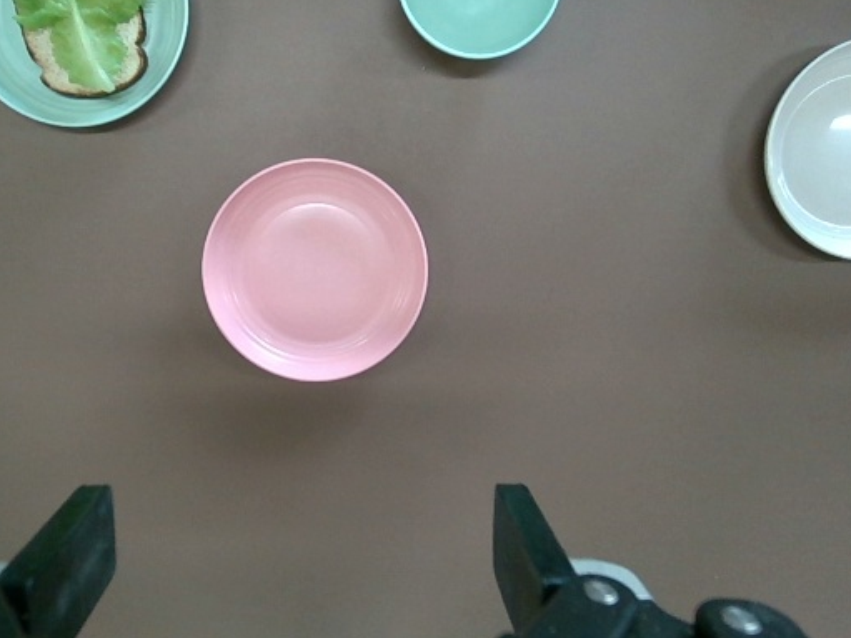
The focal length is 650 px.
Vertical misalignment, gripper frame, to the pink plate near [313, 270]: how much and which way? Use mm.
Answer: 11 millimetres up.
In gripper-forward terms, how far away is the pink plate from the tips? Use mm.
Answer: About 431 millimetres.
